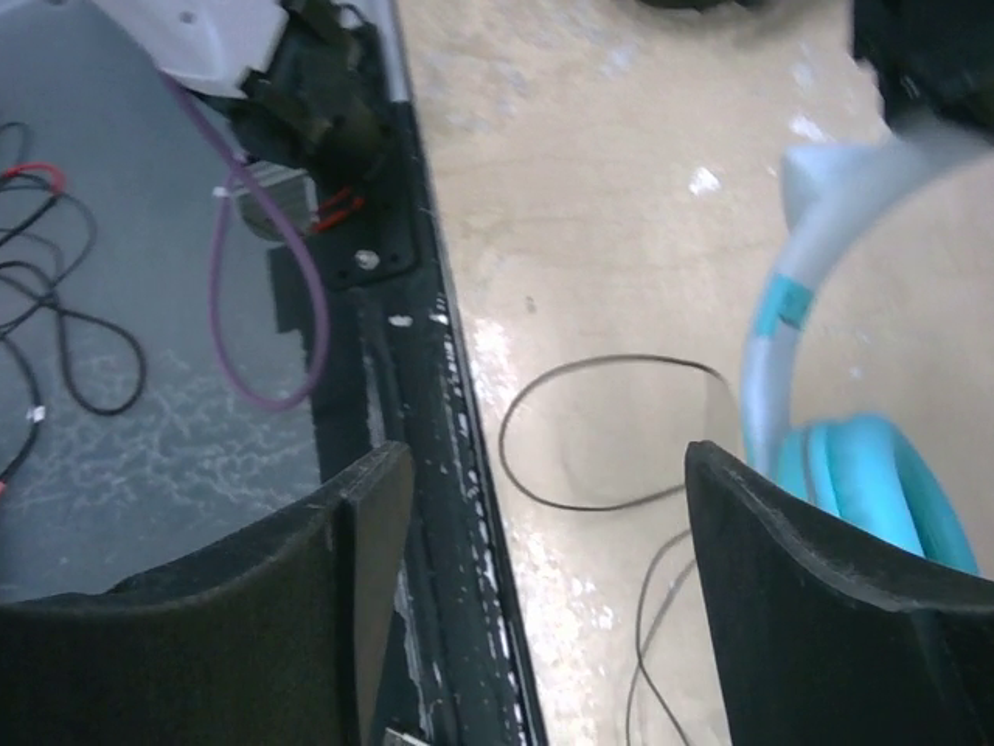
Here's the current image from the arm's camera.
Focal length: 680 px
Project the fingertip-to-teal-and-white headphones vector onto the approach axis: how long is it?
Approx. 20 millimeters.
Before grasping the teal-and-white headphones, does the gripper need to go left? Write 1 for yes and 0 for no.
0
